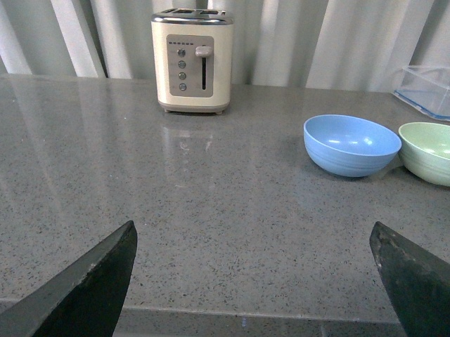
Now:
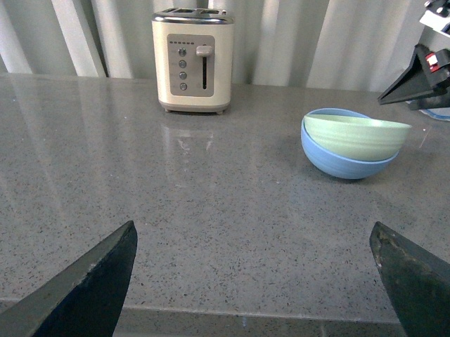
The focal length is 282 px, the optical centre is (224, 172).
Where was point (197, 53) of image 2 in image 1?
[197, 53]
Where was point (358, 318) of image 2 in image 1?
[357, 318]
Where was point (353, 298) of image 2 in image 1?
[352, 298]
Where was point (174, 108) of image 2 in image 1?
[173, 108]
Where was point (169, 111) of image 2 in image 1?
[168, 112]
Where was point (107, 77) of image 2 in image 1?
[107, 78]
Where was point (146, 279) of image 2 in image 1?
[145, 279]
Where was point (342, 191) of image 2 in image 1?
[341, 191]
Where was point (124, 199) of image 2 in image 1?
[123, 200]
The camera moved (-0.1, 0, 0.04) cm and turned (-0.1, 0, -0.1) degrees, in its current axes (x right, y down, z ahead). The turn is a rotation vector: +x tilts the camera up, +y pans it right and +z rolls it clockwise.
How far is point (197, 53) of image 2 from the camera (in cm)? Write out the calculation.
In image 1: (197, 53)
Lens distortion: small
Without the rotation = (197, 53) rotated by (0.1, 0, 0.1) degrees = (197, 52)
Shift in y = 52 - 53 = -1 px, too small to triangulate
Depth by eye ≈ 49.0 cm
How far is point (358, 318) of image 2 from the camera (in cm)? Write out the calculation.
In image 1: (357, 318)
Lens distortion: small
Without the rotation = (357, 318) rotated by (0.1, 0, 0.1) degrees = (357, 318)
Shift in x = 357 - 358 = -1 px, too small to triangulate
Depth by eye ≈ 22.7 cm
